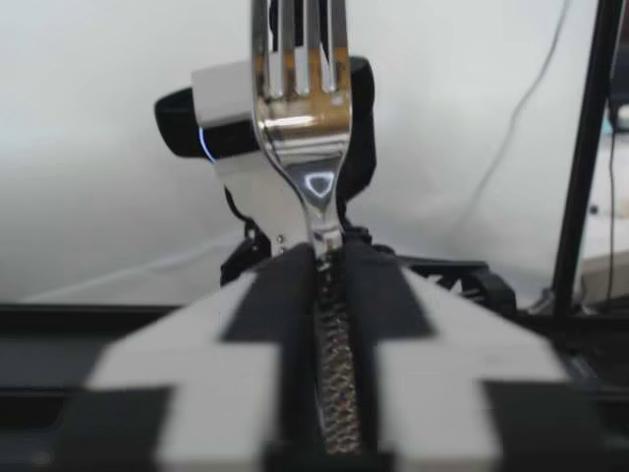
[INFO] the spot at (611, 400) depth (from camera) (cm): 59.2
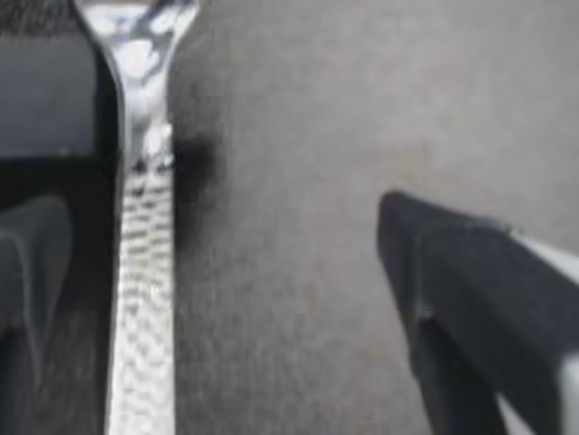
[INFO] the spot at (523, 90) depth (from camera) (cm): 20.2
